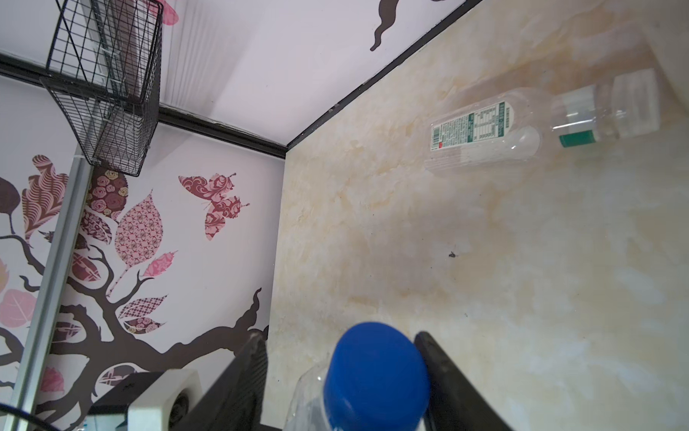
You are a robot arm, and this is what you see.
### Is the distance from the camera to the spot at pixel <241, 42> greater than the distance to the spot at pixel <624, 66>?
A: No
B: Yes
B

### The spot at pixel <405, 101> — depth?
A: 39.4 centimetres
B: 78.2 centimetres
A

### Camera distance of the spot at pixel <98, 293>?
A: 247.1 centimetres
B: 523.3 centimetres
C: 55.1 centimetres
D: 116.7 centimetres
C

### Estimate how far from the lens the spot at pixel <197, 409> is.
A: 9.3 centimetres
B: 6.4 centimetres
B

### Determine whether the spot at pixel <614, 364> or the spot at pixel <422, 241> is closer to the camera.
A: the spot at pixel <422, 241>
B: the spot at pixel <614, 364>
B

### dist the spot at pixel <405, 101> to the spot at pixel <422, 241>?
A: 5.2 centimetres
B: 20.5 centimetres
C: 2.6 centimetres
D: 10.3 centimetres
B

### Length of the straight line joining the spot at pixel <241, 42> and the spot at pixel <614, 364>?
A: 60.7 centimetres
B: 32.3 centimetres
A

